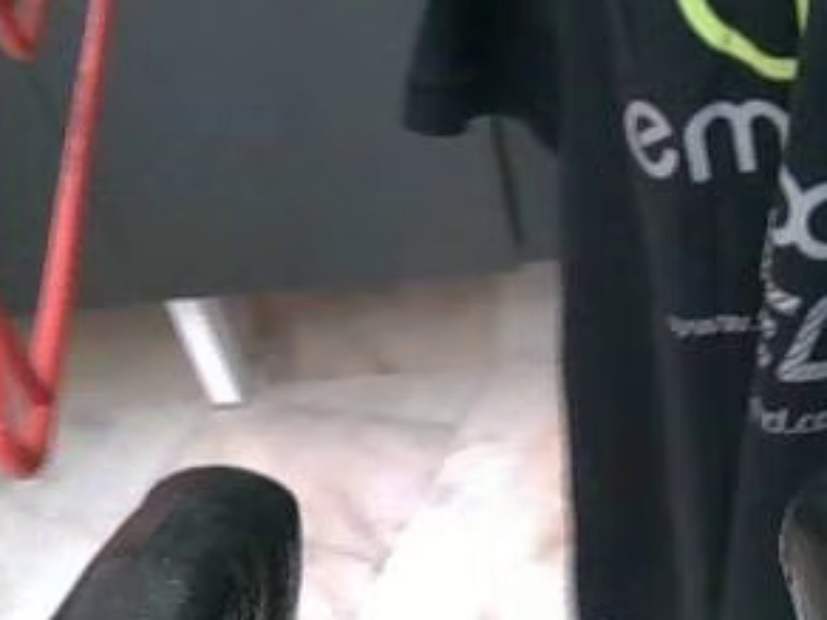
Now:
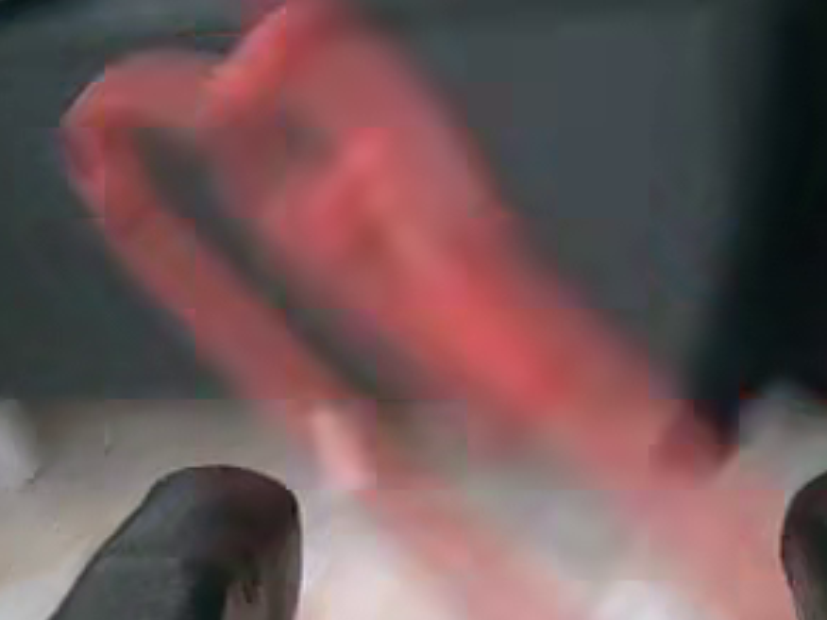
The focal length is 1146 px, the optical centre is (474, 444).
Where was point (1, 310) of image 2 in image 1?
out of view
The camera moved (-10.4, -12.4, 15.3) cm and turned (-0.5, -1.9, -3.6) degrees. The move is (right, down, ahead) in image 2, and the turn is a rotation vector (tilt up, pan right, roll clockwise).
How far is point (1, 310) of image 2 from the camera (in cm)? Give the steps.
Match in image 1: out of view, so can't triangulate
Estimated depth: about 89.8 cm
